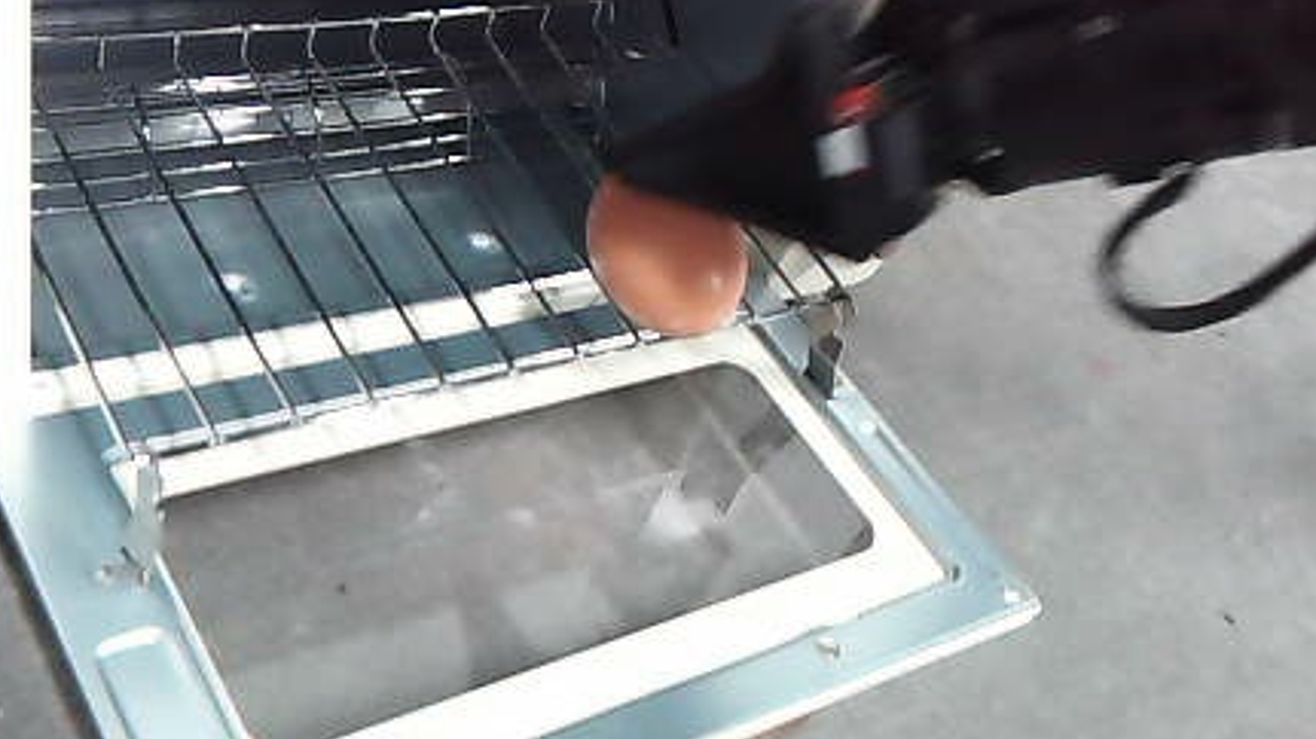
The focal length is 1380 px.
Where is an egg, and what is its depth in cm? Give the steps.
Pixel: (667, 258)
Opposite edges: (587, 237), (742, 294)
Size in the image = sqrt((742 - 587)^2 + (294 - 237)^2) = 165 px
True size ≈ 5.1 cm
Depth = focal length * true size / size in the image = 1380 * 5.1 / 165 = 42.7 cm
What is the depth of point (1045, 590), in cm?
52.4
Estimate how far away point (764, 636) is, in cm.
42.0
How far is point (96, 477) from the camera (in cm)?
38.3
